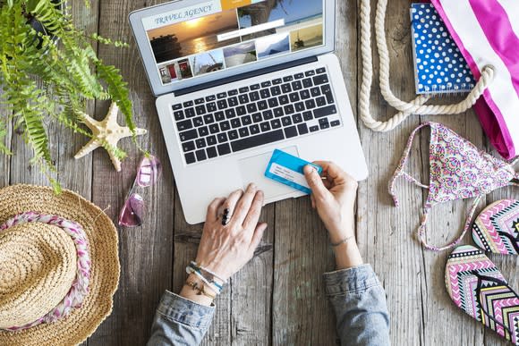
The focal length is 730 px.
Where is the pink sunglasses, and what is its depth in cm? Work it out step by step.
Location: (135, 198)
Edge pixels: (125, 225), (154, 156)
Size in the image = sqrt((154 - 125)^2 + (225 - 156)^2) = 75 px
Physical size ≈ 13.3 cm
Distance from the camera = focal length * physical size / size in the image = 730 * 13.3 / 75 = 129.5 cm
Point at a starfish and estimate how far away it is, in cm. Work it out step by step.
Location: (106, 134)
Edge pixels: (75, 158), (118, 111)
Size in the image = sqrt((118 - 75)^2 + (158 - 111)^2) = 64 px
Physical size ≈ 11.2 cm
Distance from the camera = focal length * physical size / size in the image = 730 * 11.2 / 64 = 127.7 cm
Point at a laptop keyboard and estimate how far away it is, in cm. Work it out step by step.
Location: (256, 115)
Edge pixels: (179, 135), (333, 96)
Size in the image = sqrt((333 - 179)^2 + (135 - 96)^2) = 159 px
Physical size ≈ 27.8 cm
Distance from the camera = focal length * physical size / size in the image = 730 * 27.8 / 159 = 127.6 cm
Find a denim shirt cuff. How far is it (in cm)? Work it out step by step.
Location: (185, 311)
Edge pixels: (160, 302), (211, 320)
Size in the image = sqrt((211 - 160)^2 + (320 - 302)^2) = 54 px
Physical size ≈ 9.2 cm
Distance from the camera = focal length * physical size / size in the image = 730 * 9.2 / 54 = 124.4 cm
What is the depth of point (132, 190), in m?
1.308
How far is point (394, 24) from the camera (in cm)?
133.3
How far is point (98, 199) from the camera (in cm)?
131.6
